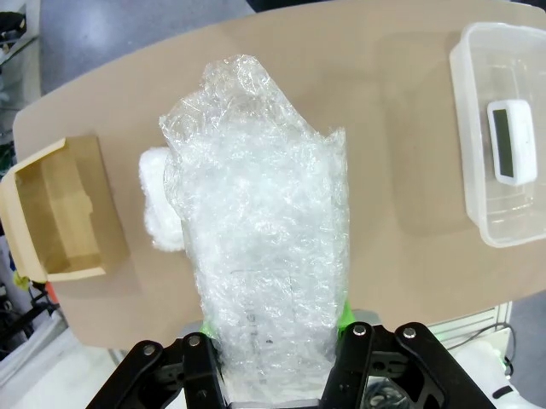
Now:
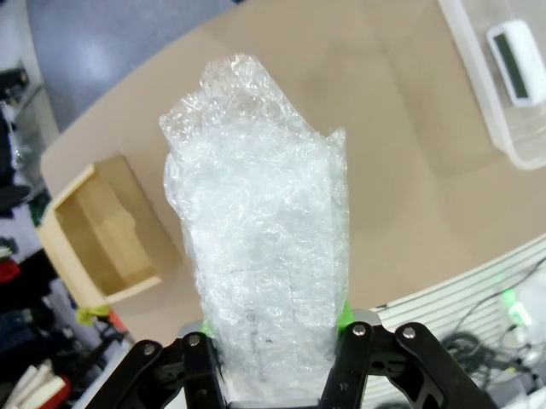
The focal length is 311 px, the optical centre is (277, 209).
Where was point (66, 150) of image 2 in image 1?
[41, 113]
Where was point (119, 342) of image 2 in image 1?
[49, 313]
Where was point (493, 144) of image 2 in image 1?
[467, 213]
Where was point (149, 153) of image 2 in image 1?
[123, 140]
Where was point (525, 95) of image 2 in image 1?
[511, 174]
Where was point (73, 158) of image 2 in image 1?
[47, 123]
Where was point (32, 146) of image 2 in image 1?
[11, 95]
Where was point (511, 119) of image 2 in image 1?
[489, 193]
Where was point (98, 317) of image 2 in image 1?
[34, 283]
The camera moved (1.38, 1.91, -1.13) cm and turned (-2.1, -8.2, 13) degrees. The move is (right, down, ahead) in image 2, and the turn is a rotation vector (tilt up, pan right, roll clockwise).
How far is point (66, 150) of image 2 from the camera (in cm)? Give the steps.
In image 1: (41, 113)
Lens distortion: too large to triangulate
Depth by eye ≈ 58.1 cm
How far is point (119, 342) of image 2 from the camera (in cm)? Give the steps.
In image 1: (49, 313)
Lens distortion: too large to triangulate
Depth by eye ≈ 194.6 cm
